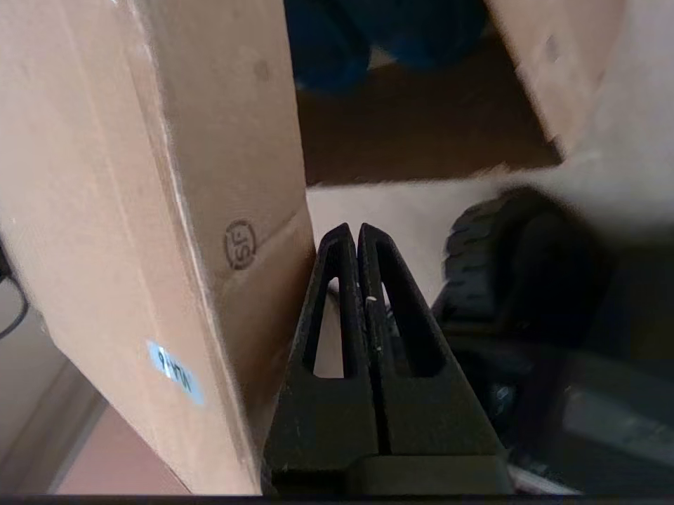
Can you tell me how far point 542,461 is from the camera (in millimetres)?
260

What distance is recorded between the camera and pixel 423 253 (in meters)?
0.668

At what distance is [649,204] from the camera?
385 millimetres

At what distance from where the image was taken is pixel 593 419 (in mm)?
263

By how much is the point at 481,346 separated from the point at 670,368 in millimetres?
113

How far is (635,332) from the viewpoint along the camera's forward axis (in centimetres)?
31.9

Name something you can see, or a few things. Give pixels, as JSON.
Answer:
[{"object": "shoes", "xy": [323, 48]}]

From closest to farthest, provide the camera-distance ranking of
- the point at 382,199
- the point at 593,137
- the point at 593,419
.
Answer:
the point at 593,419 < the point at 593,137 < the point at 382,199

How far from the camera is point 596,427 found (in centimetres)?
26.1

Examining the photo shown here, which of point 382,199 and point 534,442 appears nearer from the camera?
point 534,442

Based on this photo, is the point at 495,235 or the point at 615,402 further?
the point at 495,235

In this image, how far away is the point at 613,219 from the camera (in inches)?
16.55

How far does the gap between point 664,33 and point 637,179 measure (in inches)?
5.24

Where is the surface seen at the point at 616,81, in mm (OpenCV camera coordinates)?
(185, -114, 305)

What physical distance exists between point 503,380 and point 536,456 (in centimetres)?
5.0

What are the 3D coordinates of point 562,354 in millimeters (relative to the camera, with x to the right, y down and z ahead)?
(140, 64, 285)

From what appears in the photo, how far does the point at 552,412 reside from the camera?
0.271 meters

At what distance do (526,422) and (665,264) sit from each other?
182 millimetres
